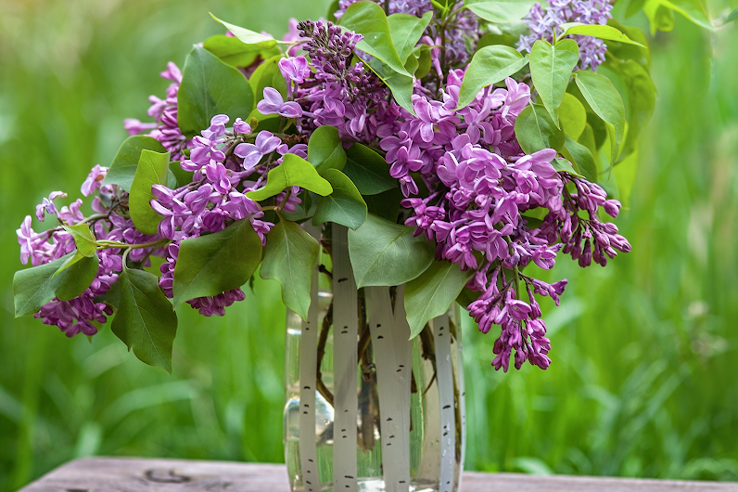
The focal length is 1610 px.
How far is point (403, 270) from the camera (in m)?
0.739
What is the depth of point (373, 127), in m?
0.760
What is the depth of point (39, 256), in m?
0.772
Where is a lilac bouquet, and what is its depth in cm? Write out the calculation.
Pixel: (370, 146)
Endpoints: (14, 290), (642, 34)
Apparent size = √((642 - 14)² + (290 - 34)²) = 678 px
True size ≈ 31.5 cm
Depth = focal length · true size / apparent size = 1610 · 31.5 / 678 = 74.8 cm
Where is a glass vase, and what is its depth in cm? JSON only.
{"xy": [370, 403], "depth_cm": 79.8}
